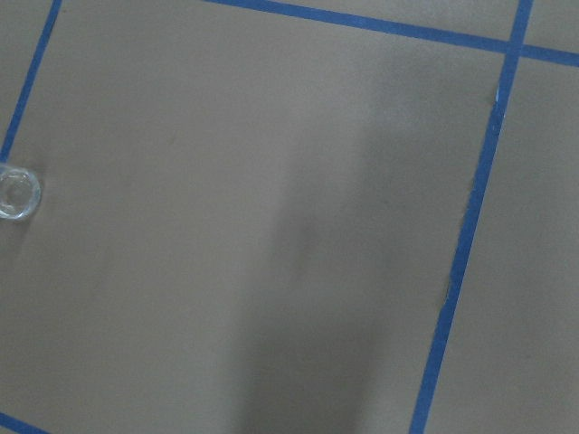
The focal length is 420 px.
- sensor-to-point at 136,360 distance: 34.1 centimeters
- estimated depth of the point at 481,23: 32.8 centimeters
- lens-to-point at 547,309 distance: 29.8 centimeters
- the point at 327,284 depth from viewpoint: 32.4 centimeters
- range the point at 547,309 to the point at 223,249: 24.5 centimeters
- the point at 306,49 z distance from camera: 34.8 centimeters
